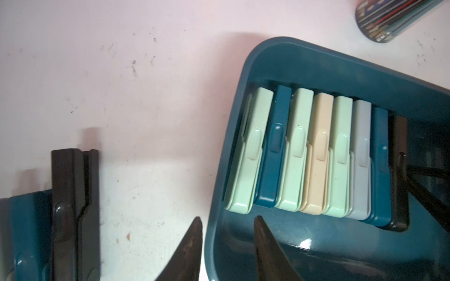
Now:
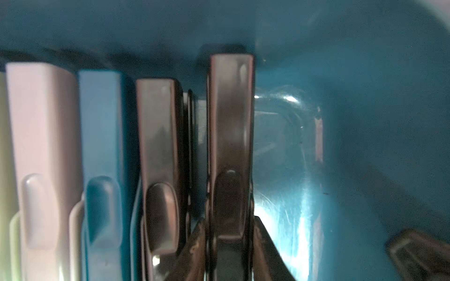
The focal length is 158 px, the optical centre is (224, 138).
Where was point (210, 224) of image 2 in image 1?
moved
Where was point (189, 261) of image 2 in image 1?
on the gripper
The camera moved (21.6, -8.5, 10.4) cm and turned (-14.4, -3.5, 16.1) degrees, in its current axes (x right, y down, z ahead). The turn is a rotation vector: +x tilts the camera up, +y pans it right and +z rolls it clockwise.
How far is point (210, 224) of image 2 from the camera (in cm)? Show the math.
Match in image 1: it moved, so can't triangulate
Depth ≈ 8.1 cm
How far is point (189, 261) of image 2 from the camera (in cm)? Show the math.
Match in image 1: it moves with the camera, so can't triangulate
Depth ≈ 6.5 cm
